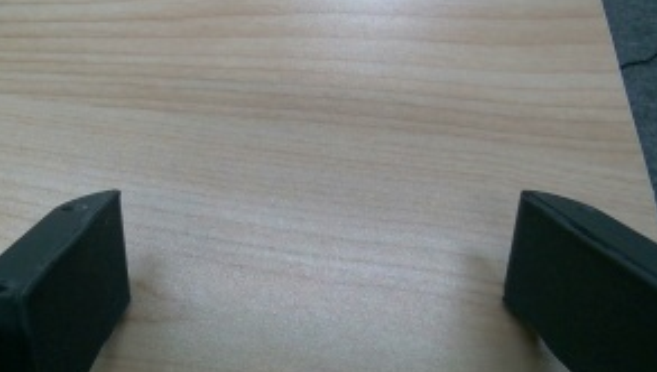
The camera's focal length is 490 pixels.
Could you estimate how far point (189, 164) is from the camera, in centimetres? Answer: 12.0 centimetres
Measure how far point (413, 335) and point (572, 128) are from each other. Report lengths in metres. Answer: 0.072 metres
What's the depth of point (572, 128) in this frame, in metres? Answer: 0.135 metres
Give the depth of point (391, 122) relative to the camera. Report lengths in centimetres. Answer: 13.2 centimetres
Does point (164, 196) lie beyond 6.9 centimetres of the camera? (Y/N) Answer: Y
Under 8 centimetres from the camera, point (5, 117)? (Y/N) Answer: N
